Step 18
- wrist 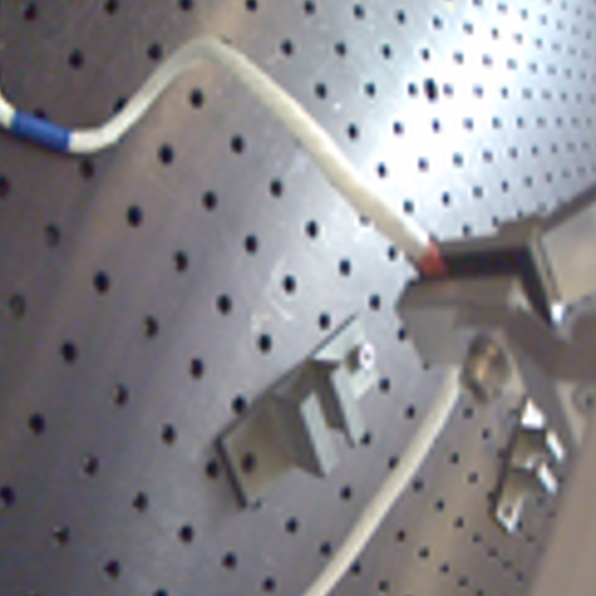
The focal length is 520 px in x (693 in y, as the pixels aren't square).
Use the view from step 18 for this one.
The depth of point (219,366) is 23 centimetres.
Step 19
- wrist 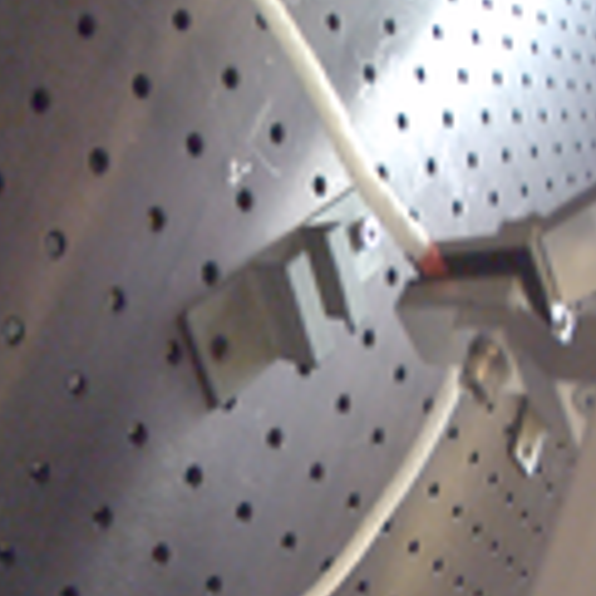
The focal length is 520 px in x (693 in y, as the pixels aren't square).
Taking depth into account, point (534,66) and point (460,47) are 8 centimetres apart.
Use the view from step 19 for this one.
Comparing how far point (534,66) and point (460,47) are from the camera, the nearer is point (460,47).
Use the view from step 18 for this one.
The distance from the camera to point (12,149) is 18 centimetres.
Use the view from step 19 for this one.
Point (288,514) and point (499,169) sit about 19 centimetres from each other.
